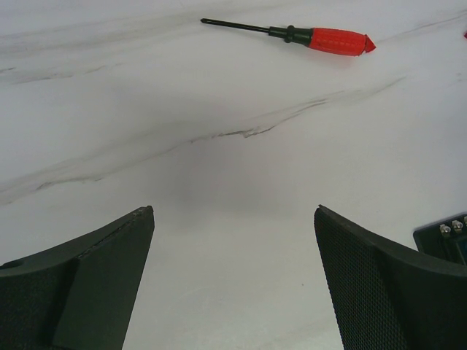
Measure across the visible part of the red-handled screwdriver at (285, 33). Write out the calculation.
Real size ≈ 18.7 cm
Opposite edges: (200, 20), (375, 47)
Size in the image = √((375 - 200)² + (47 - 20)²) = 177 px
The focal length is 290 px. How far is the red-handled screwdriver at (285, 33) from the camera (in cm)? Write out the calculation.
Depth = focal length × real size / size in the image = 290 × 18.7 / 177 = 30.6 cm
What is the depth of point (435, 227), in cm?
26.8
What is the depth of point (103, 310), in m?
0.097
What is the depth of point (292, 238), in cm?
24.9
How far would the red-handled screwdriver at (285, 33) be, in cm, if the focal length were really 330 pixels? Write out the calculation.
Depth = focal length × real size / size in the image = 330 × 18.7 / 177 = 34.9 cm
